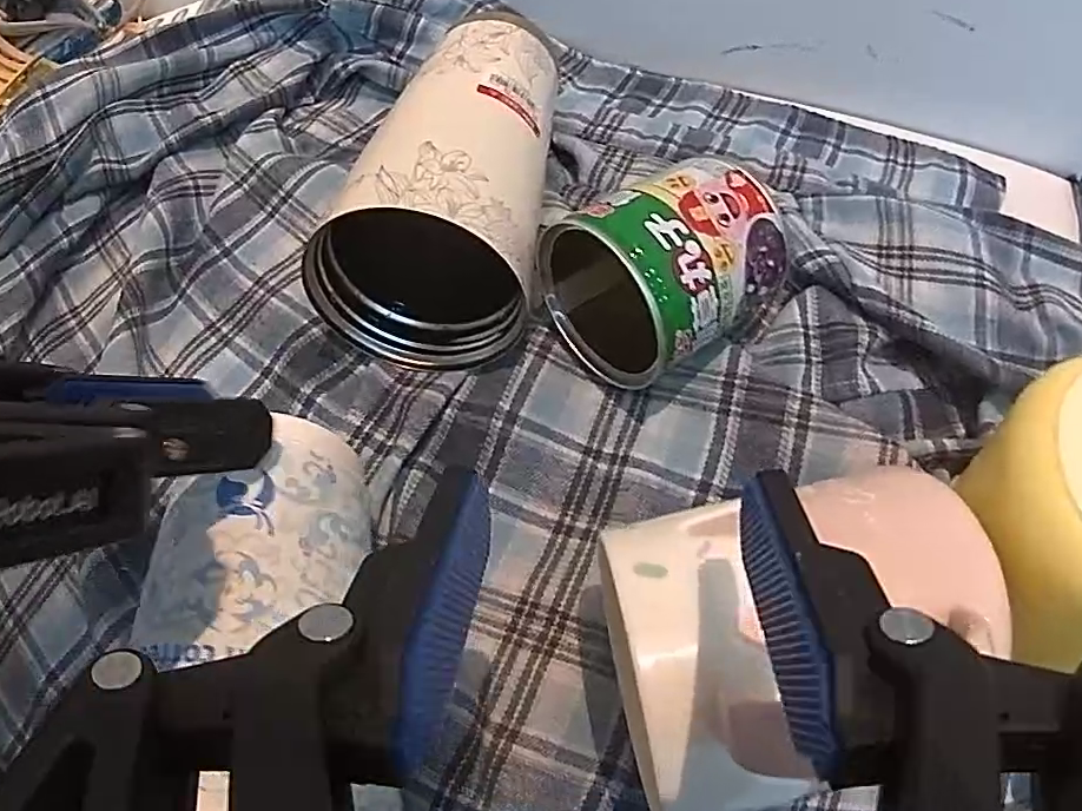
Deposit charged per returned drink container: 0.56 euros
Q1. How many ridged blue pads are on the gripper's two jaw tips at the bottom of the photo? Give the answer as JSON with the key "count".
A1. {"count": 2}

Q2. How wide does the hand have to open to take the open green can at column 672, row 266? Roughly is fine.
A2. 62 millimetres

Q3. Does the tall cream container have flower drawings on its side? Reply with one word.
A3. Yes

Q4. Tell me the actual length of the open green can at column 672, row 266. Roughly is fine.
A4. It comes to about 97 millimetres.

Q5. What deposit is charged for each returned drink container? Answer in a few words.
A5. 0.56 euros per container

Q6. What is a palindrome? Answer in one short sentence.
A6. A palindrome is a word or phrase that reads the same forwards and backwards.

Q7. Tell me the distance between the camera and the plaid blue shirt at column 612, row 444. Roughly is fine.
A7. Around 263 millimetres.

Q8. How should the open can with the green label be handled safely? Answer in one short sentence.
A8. Grip it around the outside and keep away from the cut rim, which may be sharp.

